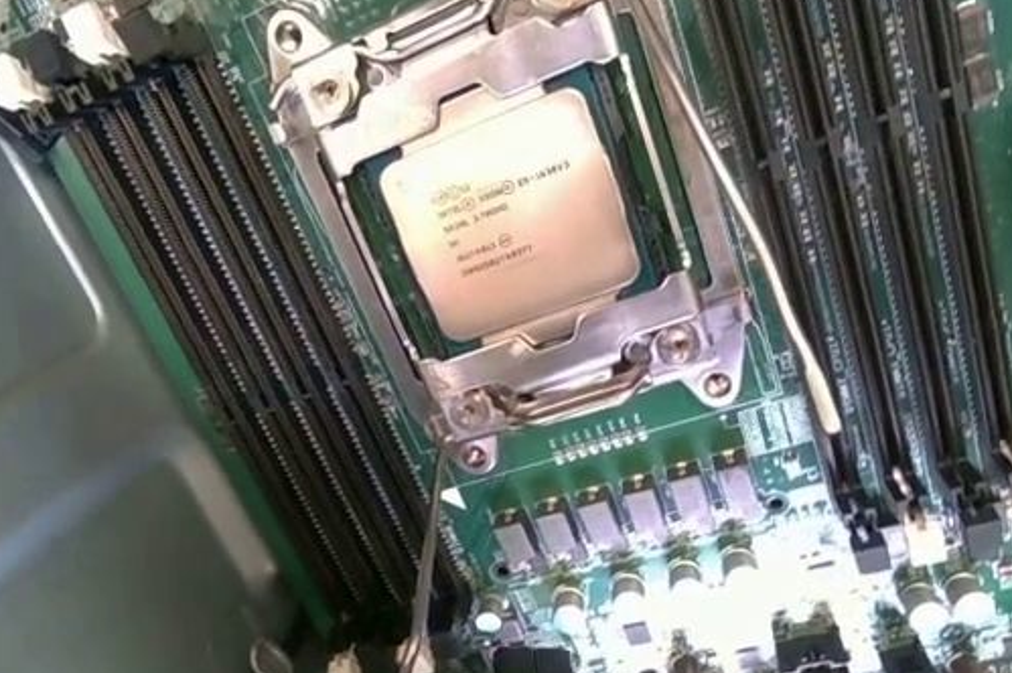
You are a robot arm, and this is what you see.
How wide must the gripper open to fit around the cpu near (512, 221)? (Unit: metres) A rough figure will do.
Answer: 0.04 m
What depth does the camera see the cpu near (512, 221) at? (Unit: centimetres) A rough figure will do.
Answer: 15 cm
